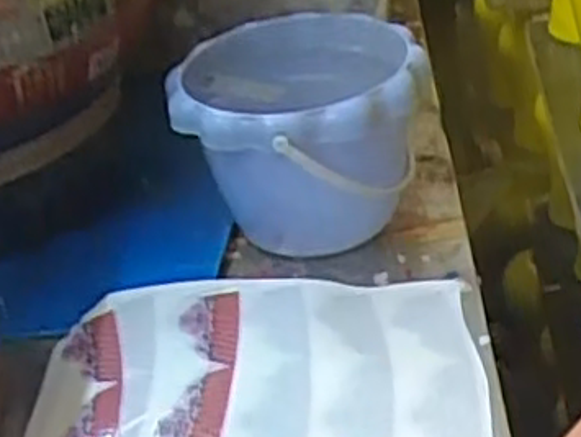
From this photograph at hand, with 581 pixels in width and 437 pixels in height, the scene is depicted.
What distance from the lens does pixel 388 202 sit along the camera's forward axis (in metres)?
0.63

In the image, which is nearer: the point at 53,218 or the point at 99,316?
the point at 99,316

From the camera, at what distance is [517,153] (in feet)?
4.52

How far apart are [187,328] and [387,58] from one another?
22.4 cm

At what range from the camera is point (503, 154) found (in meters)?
1.42

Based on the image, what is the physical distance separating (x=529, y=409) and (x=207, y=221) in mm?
462

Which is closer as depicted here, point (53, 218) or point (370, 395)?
point (370, 395)

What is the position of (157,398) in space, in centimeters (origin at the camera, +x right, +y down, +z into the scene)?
(-7.1, 9.7, 54.2)

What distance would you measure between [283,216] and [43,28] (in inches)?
6.91

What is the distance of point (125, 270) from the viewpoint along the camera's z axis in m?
0.67

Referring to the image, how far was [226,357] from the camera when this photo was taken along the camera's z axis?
21.91 inches

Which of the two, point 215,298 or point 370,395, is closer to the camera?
point 370,395

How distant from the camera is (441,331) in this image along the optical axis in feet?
1.85

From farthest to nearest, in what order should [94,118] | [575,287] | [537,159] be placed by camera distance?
[537,159] → [575,287] → [94,118]

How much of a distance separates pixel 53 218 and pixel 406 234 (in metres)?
0.23

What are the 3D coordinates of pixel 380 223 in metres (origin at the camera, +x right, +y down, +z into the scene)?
(0.057, 0.003, 0.639)

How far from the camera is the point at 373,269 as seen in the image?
24.34 inches

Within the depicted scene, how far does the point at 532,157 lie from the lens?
1377 mm

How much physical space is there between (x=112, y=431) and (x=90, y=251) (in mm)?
183

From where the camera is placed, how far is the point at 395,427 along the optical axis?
49.7cm

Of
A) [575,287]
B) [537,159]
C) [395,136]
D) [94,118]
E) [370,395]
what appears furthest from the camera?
[537,159]

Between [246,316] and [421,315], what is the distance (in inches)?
4.01

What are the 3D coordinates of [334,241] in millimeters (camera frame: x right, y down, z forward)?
(28, 14, 634)
